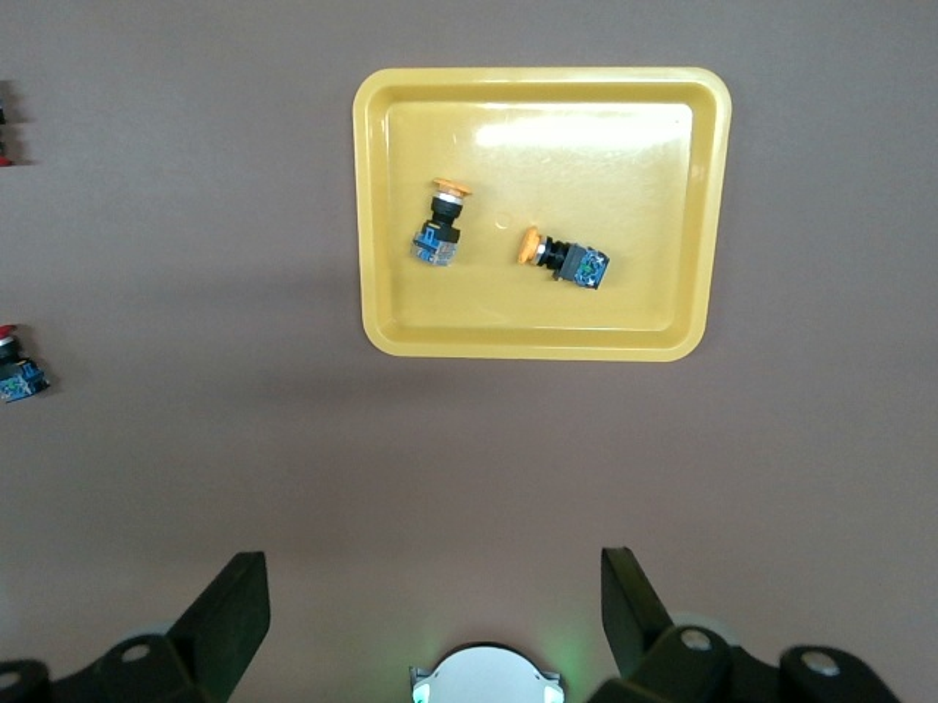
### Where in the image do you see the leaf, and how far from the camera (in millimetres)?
Leaf not found

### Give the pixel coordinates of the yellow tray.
x=630, y=315

